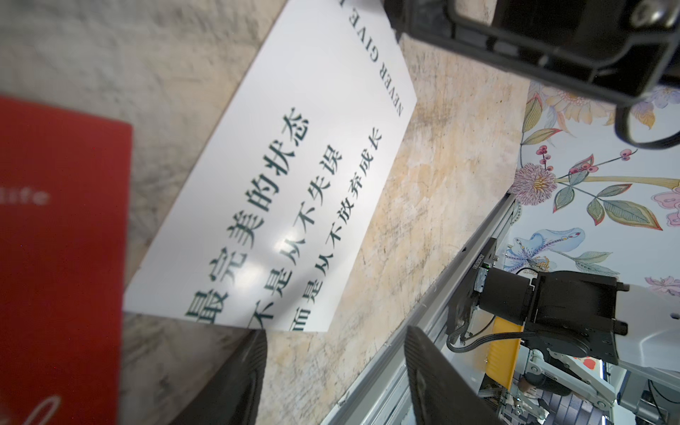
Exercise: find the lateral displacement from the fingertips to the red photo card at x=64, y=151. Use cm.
That's 5.9 cm left.
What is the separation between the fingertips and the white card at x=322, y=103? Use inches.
approx 3.6 in
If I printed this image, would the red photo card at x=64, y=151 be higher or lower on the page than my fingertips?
The red photo card at x=64, y=151 is higher in the image.
